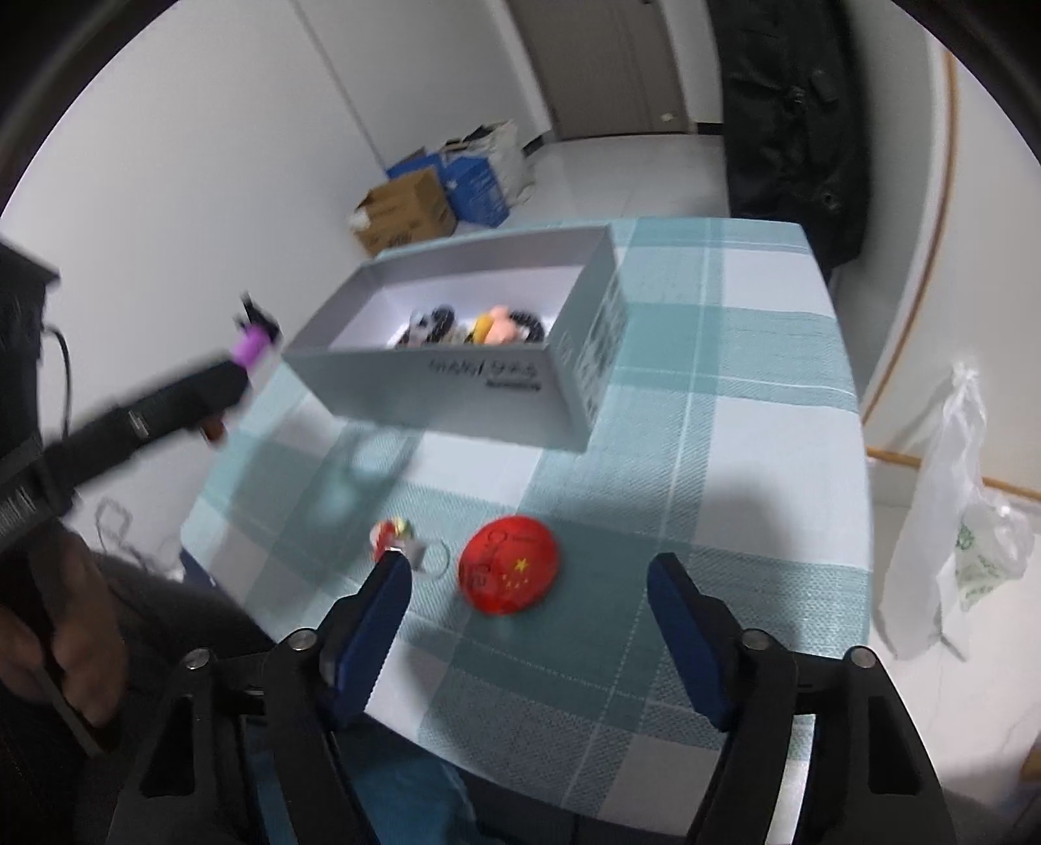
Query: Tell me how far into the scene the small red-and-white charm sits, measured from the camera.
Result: The depth of the small red-and-white charm is 6.8 inches.
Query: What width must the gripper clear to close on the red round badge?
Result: The width across the red round badge works out to 1.7 inches.
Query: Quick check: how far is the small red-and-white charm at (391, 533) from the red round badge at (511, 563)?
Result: The actual distance between the small red-and-white charm and the red round badge is close to 2.4 inches.
